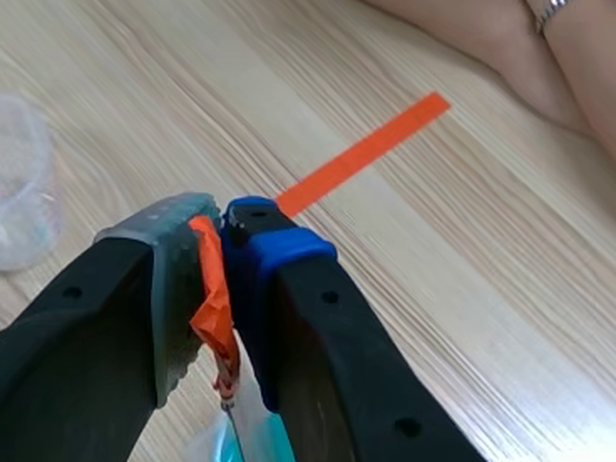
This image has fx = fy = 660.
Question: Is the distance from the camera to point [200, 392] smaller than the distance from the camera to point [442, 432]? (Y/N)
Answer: N

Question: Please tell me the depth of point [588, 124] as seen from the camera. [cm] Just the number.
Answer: 49.0

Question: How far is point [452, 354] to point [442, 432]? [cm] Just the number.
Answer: 37.3

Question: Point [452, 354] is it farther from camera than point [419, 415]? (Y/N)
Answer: Y

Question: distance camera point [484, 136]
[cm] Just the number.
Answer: 50.2

